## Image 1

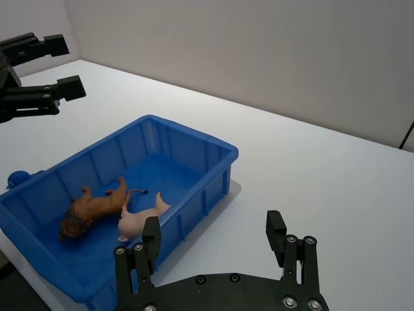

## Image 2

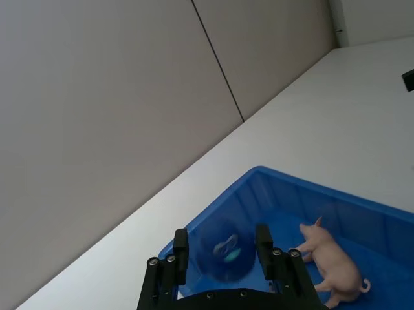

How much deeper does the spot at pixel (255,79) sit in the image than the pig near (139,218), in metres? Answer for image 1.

0.227

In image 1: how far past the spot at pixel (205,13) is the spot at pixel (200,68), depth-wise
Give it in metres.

0.083

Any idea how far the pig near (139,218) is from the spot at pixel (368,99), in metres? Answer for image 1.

0.403

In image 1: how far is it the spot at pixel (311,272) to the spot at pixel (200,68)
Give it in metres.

0.543

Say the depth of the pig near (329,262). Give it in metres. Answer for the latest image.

0.237

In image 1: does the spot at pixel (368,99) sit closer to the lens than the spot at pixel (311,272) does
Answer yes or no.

No

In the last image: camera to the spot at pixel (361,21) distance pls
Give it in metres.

0.663

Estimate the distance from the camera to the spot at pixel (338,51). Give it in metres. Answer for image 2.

0.726

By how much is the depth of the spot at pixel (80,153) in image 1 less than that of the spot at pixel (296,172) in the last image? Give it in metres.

0.066

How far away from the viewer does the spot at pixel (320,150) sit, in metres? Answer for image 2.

0.421

